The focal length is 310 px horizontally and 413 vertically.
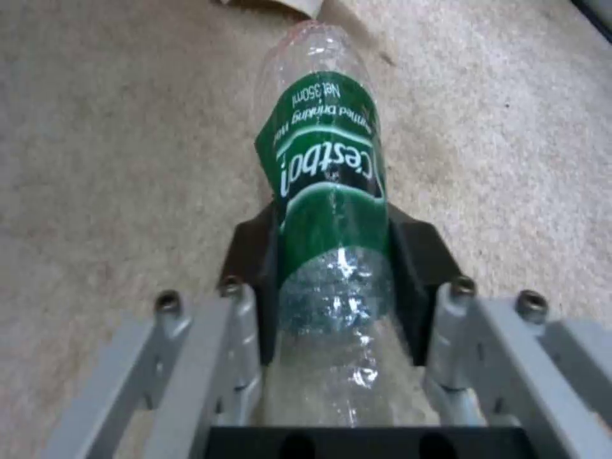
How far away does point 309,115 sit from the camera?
11.8 cm

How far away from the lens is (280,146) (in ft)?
0.401

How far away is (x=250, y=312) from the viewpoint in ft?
0.275

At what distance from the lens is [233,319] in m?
0.080

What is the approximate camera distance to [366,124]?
0.397ft

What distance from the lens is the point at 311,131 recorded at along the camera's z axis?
11.5 centimetres

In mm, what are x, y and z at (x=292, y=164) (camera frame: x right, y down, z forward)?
(-5, -18, 115)

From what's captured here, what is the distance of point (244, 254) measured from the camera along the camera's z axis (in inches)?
3.86

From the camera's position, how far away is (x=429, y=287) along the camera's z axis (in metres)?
0.087

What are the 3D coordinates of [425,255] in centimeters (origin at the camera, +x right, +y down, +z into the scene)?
(3.7, 0.6, 9.6)

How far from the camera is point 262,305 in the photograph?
90mm

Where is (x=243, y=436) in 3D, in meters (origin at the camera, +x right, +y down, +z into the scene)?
(-0.012, 0.029, 0.057)
